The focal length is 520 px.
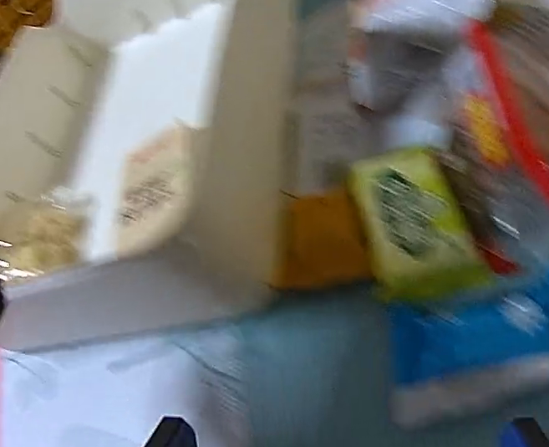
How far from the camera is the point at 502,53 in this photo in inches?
8.25

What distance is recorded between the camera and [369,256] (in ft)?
0.728

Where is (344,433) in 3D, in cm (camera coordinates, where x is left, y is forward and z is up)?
(-2.8, 20.2, -8.8)

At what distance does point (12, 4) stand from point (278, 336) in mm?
1304

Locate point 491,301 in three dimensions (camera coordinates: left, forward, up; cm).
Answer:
(-8.3, 18.3, -2.9)

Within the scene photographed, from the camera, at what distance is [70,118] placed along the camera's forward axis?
0.447m

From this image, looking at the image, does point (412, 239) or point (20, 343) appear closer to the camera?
point (412, 239)

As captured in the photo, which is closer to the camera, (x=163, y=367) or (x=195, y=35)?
(x=163, y=367)

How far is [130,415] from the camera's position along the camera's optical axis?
0.845ft

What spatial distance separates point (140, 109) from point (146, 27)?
0.114m

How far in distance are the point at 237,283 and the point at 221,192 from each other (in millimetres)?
44

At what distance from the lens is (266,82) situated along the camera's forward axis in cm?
27.0

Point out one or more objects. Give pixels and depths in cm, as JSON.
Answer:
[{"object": "blue packet", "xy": [479, 357], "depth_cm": 17.4}, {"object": "green packet", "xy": [414, 213], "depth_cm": 21.4}]

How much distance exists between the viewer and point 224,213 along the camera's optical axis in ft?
0.657

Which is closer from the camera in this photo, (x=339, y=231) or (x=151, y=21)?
(x=339, y=231)

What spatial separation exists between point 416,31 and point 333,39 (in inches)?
5.35

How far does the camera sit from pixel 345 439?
0.658 ft

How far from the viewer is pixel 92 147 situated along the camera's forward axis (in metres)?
0.404
